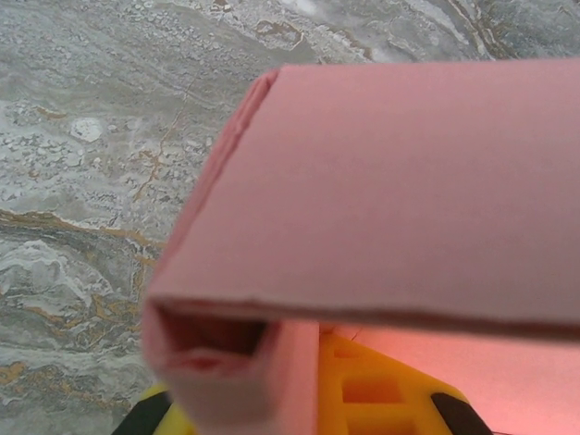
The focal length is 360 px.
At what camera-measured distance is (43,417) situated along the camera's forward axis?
10.8 centimetres

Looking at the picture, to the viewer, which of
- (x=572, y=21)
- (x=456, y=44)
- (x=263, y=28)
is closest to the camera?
(x=263, y=28)

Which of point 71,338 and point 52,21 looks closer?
point 71,338

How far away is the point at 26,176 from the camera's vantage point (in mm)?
127

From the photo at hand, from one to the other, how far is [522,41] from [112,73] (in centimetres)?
22.1

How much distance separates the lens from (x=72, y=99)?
5.46 inches

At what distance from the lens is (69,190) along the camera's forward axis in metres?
0.129

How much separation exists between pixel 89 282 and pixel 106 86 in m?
0.077

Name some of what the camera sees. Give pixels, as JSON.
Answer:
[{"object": "card", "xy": [385, 181]}]

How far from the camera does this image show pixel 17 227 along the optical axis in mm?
122

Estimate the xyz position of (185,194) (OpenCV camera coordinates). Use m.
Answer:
(-0.039, -0.009, 0.138)

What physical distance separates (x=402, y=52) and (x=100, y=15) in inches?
5.54

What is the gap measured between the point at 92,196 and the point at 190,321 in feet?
0.343

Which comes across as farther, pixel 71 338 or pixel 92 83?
pixel 92 83

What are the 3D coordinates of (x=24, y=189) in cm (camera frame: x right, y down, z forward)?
(-9.2, -1.0, 12.6)

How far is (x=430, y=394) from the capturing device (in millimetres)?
61

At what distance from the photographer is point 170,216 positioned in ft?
0.439

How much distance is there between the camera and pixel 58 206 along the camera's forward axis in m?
0.126
